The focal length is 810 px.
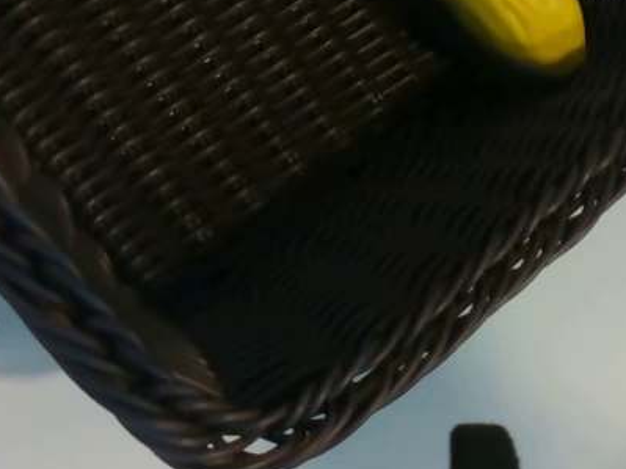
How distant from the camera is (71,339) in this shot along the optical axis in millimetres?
177

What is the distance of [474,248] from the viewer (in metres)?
0.221

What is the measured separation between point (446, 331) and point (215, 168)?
0.326ft

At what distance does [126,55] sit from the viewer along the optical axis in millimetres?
263

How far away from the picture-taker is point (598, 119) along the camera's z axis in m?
0.246

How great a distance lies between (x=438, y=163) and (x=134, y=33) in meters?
0.107

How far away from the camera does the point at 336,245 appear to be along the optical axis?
0.838 ft

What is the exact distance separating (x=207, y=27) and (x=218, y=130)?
35 mm

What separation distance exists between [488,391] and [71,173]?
168 mm

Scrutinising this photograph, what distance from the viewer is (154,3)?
267 millimetres

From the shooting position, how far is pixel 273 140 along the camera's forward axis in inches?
10.95

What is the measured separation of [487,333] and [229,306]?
109 mm

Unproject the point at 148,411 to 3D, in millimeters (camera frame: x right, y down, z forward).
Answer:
(-35, 38, 177)

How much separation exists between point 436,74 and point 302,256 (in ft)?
0.317

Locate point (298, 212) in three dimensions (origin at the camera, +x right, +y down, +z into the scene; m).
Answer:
(-0.005, -0.007, 0.276)

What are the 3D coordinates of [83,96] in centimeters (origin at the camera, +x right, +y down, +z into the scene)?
(-7.0, -4.3, 25.5)

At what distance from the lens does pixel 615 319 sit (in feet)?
1.094

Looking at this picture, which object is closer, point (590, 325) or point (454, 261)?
point (454, 261)

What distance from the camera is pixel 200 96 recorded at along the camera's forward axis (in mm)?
270
